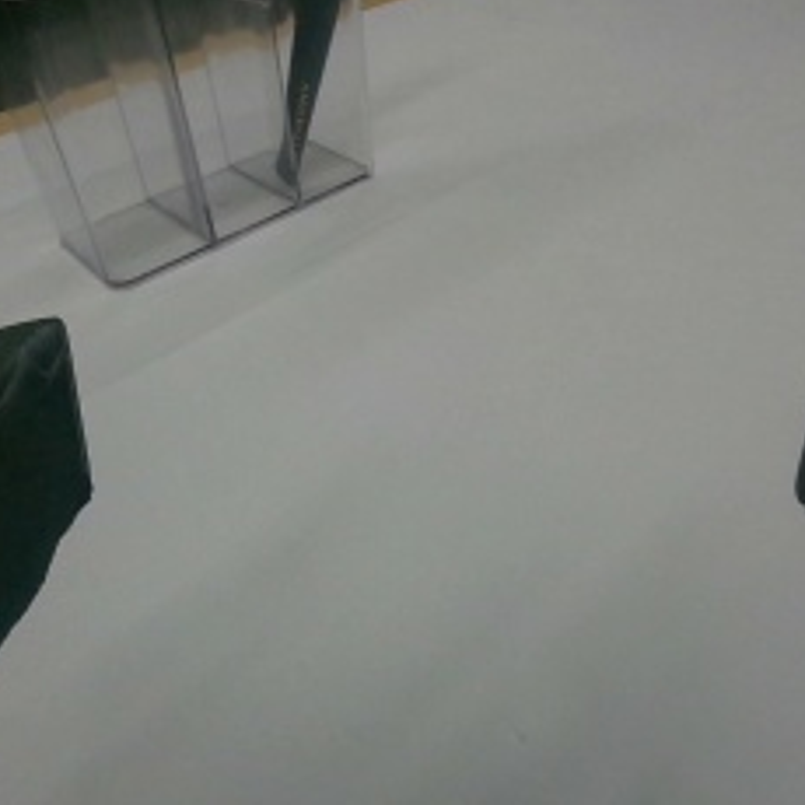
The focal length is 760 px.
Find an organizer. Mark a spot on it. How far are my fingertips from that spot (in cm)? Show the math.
Where the fingertips would meet: at (456, 398), depth ≈ 11.2 cm
Organizer: at (180, 68), depth ≈ 25.6 cm
Forward = object depth - fingertip depth = 25.6 - 11.2 = 14.4 cm
Right of the fingertips ≈ -8.1 cm
Down from the fingertips ≈ -10.9 cm
Straight-line distance = √(forward² + right² + down²) = √(14.4² + (-8.1)² + (-10.9)²) = 19.8 cm
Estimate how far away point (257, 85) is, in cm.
27.8
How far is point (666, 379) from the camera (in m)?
0.226
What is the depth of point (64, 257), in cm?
30.9
